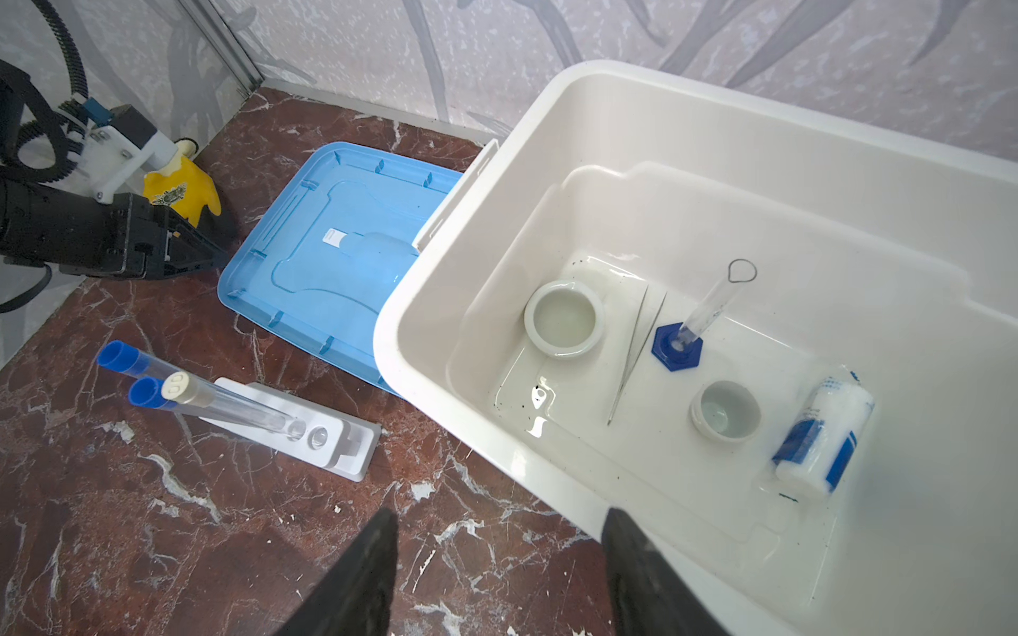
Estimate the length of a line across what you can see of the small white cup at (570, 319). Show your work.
Real size ≈ 6.9 cm
Opposite edges: (524, 319), (604, 319)
Size in the image = 604 - 524 = 80 px
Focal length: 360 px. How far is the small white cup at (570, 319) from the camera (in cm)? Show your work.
Depth = focal length · real size / size in the image = 360 · 6.9 / 80 = 31.1 cm
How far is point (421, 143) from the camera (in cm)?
48.4
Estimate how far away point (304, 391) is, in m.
0.368
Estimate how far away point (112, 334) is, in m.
0.435
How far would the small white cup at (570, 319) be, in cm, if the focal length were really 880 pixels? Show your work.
Depth = focal length · real size / size in the image = 880 · 6.9 / 80 = 75.9 cm
